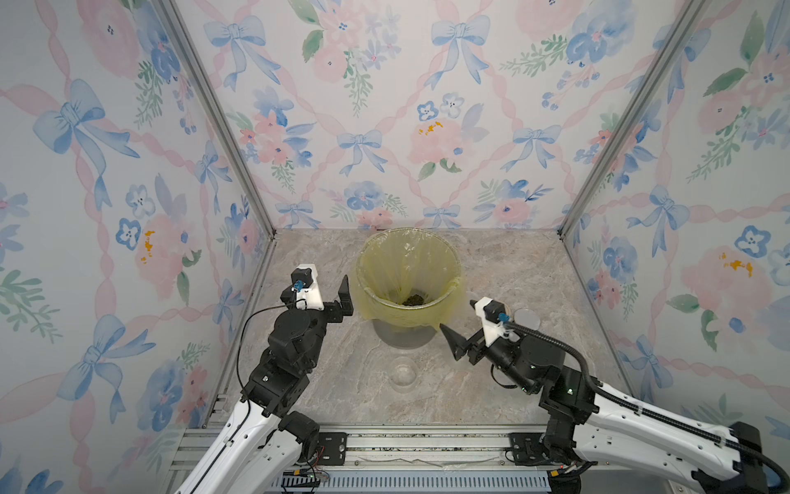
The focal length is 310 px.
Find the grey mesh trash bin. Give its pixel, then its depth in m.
(404, 337), 0.951 m
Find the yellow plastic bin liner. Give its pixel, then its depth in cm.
(419, 270), 89.6 cm
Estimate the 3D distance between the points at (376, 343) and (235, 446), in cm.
51.8
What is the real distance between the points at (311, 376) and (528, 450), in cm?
59.3
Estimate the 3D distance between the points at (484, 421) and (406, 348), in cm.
28.3
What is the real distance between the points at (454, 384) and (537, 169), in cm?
76.2
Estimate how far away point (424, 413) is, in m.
0.816
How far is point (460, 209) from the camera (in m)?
1.203
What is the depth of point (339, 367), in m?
0.890
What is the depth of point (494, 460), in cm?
74.7
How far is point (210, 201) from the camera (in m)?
0.891
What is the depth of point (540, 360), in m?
0.494
